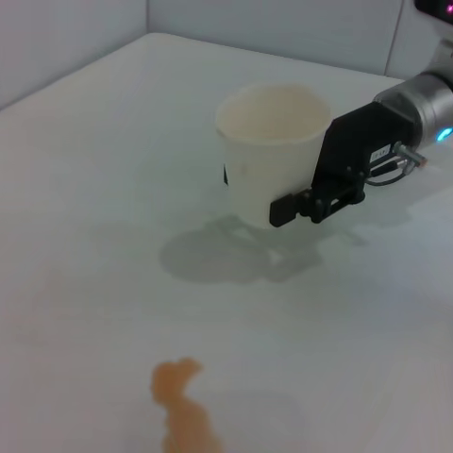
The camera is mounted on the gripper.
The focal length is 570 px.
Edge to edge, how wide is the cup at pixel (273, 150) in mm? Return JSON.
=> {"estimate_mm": 70}
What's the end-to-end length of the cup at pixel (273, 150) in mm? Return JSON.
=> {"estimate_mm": 100}
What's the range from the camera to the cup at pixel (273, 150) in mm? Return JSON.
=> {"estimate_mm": 368}
